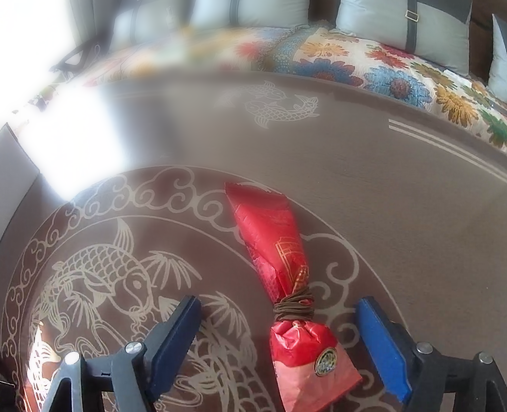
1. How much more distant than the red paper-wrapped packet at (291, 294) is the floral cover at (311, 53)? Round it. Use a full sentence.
Depth-wise, the floral cover at (311, 53) exceeds the red paper-wrapped packet at (291, 294) by 0.42 metres.
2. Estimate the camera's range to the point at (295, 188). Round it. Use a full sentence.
The z-distance from the camera to the point at (295, 188) is 0.16 metres.
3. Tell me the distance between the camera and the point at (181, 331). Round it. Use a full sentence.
The distance between the camera and the point at (181, 331) comes out to 0.09 metres.
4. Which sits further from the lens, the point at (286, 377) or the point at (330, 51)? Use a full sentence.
Looking at the point at (330, 51) and the point at (286, 377), the one further back is the point at (330, 51).
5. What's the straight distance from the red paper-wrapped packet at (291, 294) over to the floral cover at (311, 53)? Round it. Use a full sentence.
The distance separating the red paper-wrapped packet at (291, 294) and the floral cover at (311, 53) is roughly 0.63 metres.
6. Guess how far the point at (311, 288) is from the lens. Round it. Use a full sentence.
The camera depth at the point at (311, 288) is 0.12 metres.
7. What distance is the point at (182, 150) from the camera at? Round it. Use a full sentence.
The distance from the camera to the point at (182, 150) is 0.20 metres.
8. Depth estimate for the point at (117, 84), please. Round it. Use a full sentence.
The camera depth at the point at (117, 84) is 0.36 metres.
